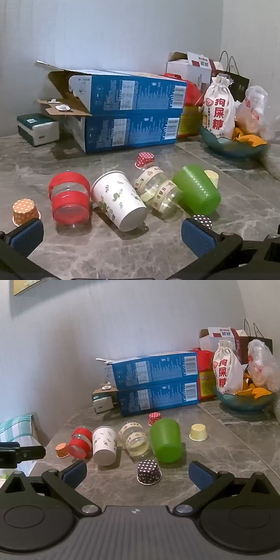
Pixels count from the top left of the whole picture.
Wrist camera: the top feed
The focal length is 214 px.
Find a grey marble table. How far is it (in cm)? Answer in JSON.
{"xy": [83, 254], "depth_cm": 28.4}
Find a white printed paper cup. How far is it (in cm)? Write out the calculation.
Pixel: (118, 203)
Opposite edges: (100, 176), (136, 228)
Span in the image = √((136 − 100)² + (228 − 176)²) = 63 px
True span ≈ 10.0 cm
Depth = focal length × true span ÷ span in the image = 214 × 10.0 ÷ 63 = 34.0 cm
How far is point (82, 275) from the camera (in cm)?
25.2
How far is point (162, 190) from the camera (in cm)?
34.5
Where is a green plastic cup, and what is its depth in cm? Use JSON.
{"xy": [196, 189], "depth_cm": 35.2}
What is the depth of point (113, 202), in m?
0.316
